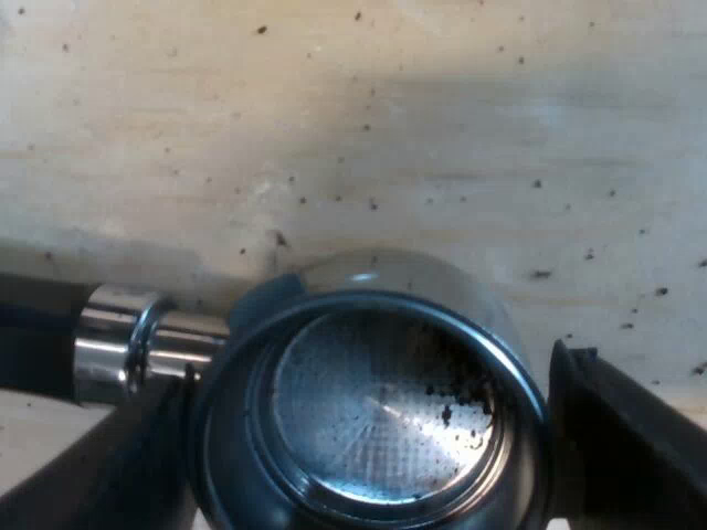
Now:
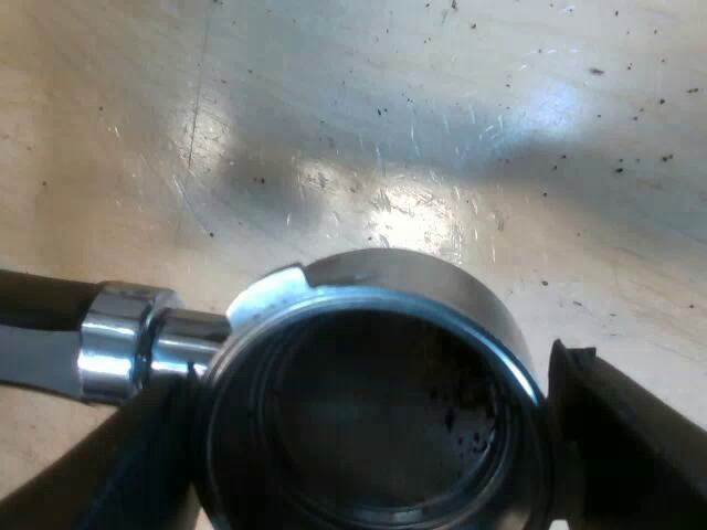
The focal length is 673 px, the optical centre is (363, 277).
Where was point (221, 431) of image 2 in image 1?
on the gripper
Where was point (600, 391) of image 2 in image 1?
on the gripper
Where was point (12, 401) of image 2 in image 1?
out of view
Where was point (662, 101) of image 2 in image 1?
[660, 287]
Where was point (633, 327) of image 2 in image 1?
out of view
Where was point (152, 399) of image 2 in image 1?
on the gripper
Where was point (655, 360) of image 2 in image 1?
out of view
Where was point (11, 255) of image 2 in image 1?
out of view
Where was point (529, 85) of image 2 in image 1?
hidden
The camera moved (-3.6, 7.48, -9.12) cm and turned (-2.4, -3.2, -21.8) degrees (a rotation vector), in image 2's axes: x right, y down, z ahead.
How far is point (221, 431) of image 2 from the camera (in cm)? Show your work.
In image 1: it moves with the camera, so can't triangulate
Depth ≈ 11.3 cm
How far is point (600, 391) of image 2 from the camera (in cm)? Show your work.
In image 1: it moves with the camera, so can't triangulate
Depth ≈ 9.7 cm
